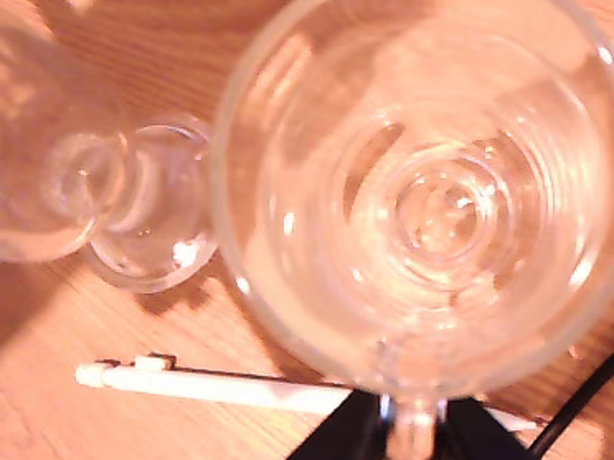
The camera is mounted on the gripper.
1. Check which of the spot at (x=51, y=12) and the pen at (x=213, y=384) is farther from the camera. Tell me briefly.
The spot at (x=51, y=12), I'd say.
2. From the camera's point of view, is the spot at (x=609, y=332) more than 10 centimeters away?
yes
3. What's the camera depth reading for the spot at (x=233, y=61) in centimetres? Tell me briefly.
The camera is 25.1 centimeters from the spot at (x=233, y=61).
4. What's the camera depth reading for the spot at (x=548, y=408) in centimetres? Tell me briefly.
20.3 centimeters.
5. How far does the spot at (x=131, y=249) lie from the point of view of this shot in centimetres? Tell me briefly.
Around 22.9 centimeters.
